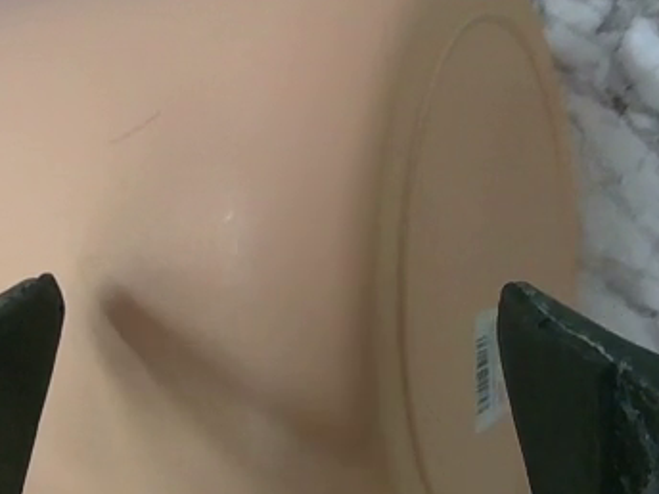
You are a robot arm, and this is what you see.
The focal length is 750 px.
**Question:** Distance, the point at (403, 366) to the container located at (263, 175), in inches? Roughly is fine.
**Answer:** About 2 inches.

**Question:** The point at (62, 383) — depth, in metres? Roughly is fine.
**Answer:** It's about 0.17 metres away.

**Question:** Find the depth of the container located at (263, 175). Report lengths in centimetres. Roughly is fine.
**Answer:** That's 14 centimetres.

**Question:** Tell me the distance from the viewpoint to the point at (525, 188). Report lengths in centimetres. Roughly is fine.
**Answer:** 22 centimetres.

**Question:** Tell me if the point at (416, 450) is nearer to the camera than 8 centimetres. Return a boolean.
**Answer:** false

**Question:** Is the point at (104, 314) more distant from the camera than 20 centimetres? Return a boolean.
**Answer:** false

